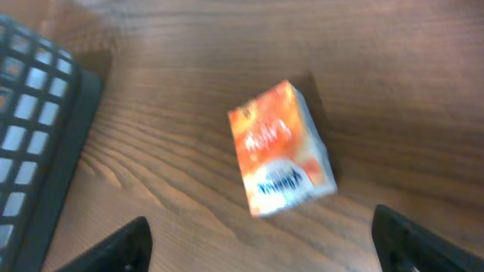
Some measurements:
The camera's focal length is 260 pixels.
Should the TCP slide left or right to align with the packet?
Pretty sure it's right.
